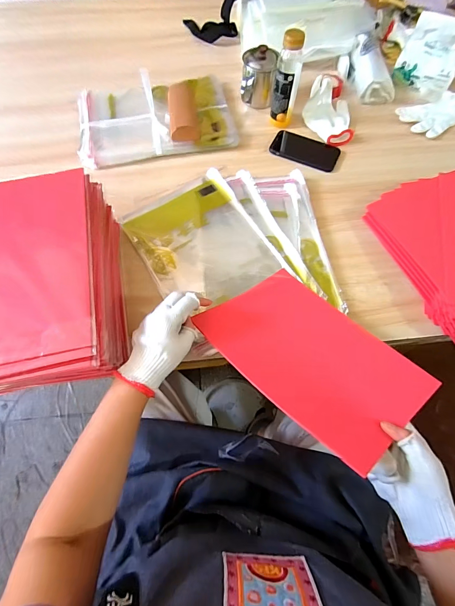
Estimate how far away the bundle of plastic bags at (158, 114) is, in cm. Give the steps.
Opposite edges: (79, 127), (227, 103)
True size ≈ 34.9 cm
Size in pixels = √((227 − 79)² + (127 − 103)²) = 150 px
Focal length ≈ 310 px
Distance from the camera = focal length × true size / size in pixels = 310 × 34.9 / 150 = 72.1 cm
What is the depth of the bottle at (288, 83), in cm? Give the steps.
Opposite edges: (296, 27), (278, 126)
True size ≈ 21.4 cm
Size in pixels = √((296 − 278)² + (126 − 27)²) = 101 px
Distance from the camera = focal length × true size / size in pixels = 310 × 21.4 / 101 = 65.7 cm
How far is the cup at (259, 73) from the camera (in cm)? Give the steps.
Opposite edges: (262, 44), (252, 108)
True size ≈ 15.2 cm
Size in pixels = √((262 − 252)² + (108 − 44)²) = 65 px
Distance from the camera = focal length × true size / size in pixels = 310 × 15.2 / 65 = 72.5 cm
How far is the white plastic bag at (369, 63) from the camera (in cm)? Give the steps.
Opposite edges: (360, 34), (384, 103)
True size ≈ 18.5 cm
Size in pixels = √((384 − 360)² + (103 − 34)²) = 73 px
Distance from the camera = focal length × true size / size in pixels = 310 × 18.5 / 73 = 78.6 cm
